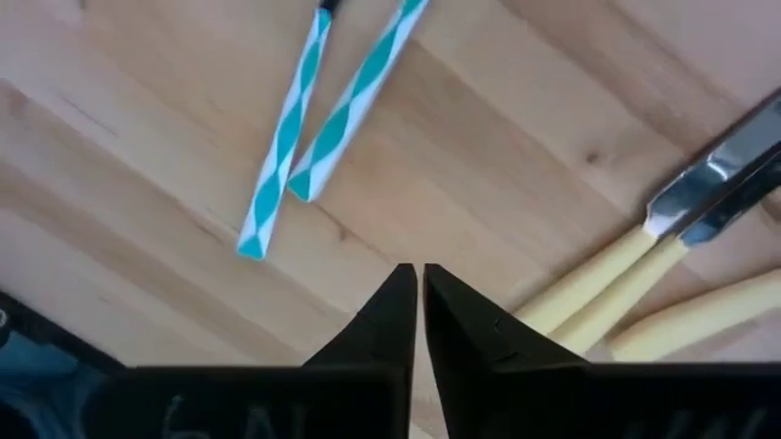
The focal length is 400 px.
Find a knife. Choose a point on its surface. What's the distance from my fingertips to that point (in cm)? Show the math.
Where the fingertips would meet: at (426, 287), depth ≈ 10.9 cm
Knife: at (749, 139), depth ≈ 16.1 cm
Ahead = object depth - fingertip depth = 16.1 - 10.9 = 5.2 cm
Right of the fingertips ≈ 13.7 cm
Down from the fingertips ≈ -5.1 cm
Straight-line distance = √(ahead² + right² + down²) = √(5.2² + 13.7² + (-5.1)²) = 15.5 cm
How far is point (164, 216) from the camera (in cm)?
22.4
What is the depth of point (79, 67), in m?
0.194
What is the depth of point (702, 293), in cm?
19.2
